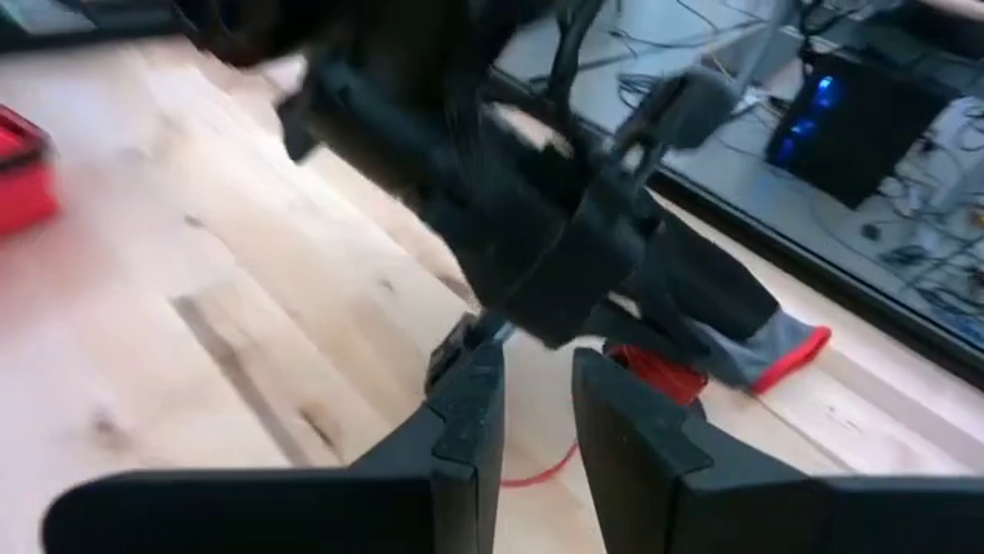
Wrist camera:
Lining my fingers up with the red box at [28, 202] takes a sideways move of 27 centimetres left.
